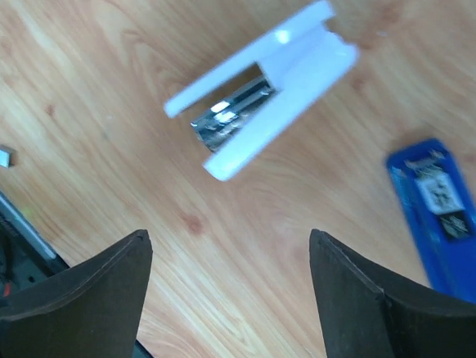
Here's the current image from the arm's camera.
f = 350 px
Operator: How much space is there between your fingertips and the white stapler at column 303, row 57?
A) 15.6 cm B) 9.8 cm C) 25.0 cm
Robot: B
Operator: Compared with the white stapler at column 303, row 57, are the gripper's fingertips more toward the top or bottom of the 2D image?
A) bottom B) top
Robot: A
